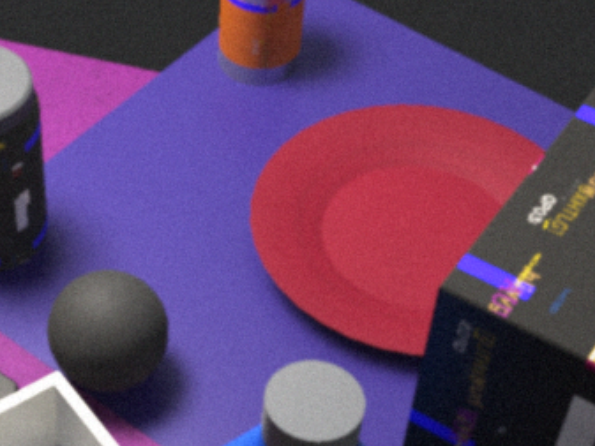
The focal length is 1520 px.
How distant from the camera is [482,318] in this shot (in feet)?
1.568

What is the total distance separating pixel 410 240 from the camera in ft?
3.029

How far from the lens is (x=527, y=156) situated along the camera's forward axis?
966 millimetres

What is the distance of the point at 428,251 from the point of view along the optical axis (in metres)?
0.919

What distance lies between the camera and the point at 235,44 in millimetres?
996
